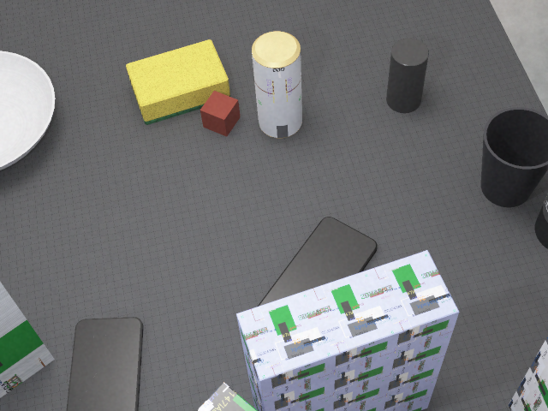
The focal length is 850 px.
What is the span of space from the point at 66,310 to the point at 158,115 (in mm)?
265

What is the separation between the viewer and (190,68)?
1031mm

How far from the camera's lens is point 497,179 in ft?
2.974

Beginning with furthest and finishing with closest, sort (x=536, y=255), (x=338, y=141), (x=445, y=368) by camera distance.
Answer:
1. (x=338, y=141)
2. (x=536, y=255)
3. (x=445, y=368)

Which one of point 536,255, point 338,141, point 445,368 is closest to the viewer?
point 445,368

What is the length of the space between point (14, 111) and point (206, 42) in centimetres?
25.4

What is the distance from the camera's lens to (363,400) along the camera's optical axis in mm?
744

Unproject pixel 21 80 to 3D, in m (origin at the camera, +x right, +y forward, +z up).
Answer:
(-0.314, 1.056, 0.156)

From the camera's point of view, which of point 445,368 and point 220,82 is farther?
point 220,82

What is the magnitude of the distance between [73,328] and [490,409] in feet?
1.427

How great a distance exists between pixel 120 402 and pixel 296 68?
39.7 cm

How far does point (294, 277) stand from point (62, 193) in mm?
295

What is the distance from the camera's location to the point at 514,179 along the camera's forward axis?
0.890 meters

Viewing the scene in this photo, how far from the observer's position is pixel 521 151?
0.951 metres

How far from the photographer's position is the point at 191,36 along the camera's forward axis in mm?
1111

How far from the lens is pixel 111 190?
98.8 cm

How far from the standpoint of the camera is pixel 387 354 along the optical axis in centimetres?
66.7

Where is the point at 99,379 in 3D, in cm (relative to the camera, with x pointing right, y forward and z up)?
(-17.6, 85.6, -17.6)

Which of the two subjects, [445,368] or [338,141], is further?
[338,141]

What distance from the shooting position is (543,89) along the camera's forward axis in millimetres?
1989

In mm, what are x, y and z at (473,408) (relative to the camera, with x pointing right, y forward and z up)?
(196, 832, -199)

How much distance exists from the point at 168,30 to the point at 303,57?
0.610ft
